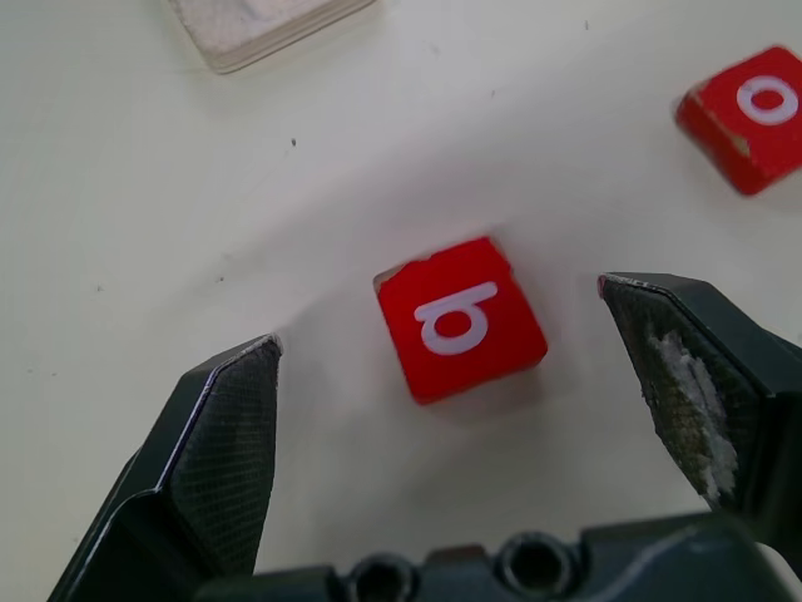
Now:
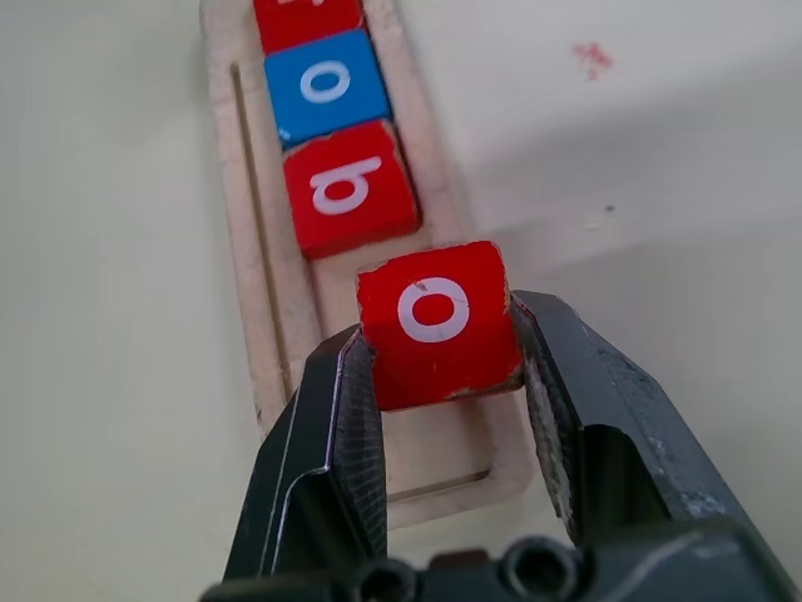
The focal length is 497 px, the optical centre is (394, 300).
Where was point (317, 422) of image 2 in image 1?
on the gripper
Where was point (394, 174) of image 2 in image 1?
out of view
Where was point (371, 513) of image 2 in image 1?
on the gripper
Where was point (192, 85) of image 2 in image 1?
out of view
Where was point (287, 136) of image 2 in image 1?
out of view
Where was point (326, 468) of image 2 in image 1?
on the gripper
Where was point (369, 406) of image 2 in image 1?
on the gripper
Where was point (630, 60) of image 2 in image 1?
out of view
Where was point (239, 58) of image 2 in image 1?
out of view
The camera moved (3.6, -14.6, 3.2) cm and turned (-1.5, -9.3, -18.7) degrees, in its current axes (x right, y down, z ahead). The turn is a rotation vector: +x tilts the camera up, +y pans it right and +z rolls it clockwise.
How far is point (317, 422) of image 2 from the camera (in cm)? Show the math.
Same point in image 1: it moves with the camera, so can't triangulate
Depth ≈ 7.0 cm
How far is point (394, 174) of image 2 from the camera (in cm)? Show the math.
Same point in image 1: out of view, so can't triangulate
Depth ≈ 12.0 cm
